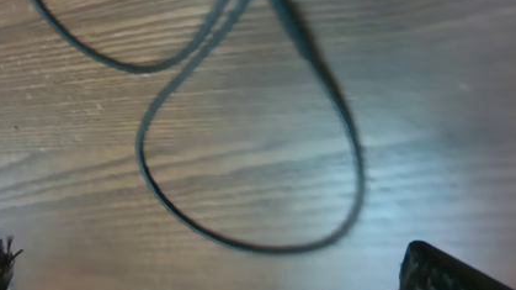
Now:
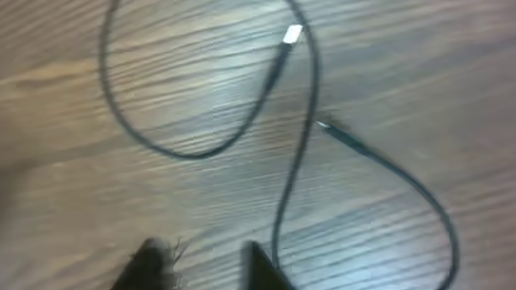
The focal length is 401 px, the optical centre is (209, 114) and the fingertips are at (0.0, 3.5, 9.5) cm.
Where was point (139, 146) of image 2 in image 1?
[56, 35]
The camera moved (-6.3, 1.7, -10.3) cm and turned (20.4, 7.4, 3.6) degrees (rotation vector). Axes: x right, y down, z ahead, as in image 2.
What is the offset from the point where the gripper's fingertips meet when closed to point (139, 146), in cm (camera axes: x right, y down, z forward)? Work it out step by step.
In image 1: (56, 35)
Lens distortion: small
Corrected for the turn = (56, 35) rotated by (-20.4, -7.4, -3.6) degrees = (-7, 191)
Shift in x = -7 − 139 = -146 px
Pixels from centre = -7 − 209 = -216 px
Depth = (focal length × move right − pixels from centre × move ahead) ÷ shift = (401 × (-6.3) − (-216) × (-10.3)) ÷ (-146) = (-2526.3 − 2224.8) ÷ (-146) = -4751.1 ÷ (-146) = 32.5 cm
Right of the camera = (x − centre x) × depth ÷ focal length = (139 − 209) × 32.5 ÷ 401 = -5.7 cm
Down from the camera = (y − centre y) × depth ÷ focal length = (146 − 114) × 32.5 ÷ 401 = 2.6 cm
Offset = (right, down, depth) − fingertips = (-5.7, 2.6, 32.5) − (0.0, 3.5, 9.5) = (-5.7, -0.9, 23.0) cm
Between the fingers? no
